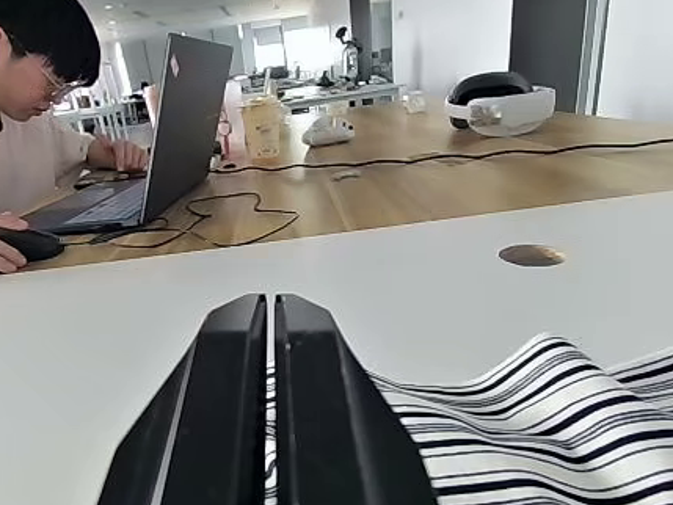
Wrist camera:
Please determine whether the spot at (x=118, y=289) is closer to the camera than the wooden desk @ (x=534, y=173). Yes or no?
Yes.
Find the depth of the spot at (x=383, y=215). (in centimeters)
57.2 centimeters.
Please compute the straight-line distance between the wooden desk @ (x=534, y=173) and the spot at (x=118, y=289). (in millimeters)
548 millimeters.
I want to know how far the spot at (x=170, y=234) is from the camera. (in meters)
0.574 meters.
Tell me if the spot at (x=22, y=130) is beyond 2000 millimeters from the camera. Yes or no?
No.
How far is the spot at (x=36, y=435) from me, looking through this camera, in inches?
9.5 inches.
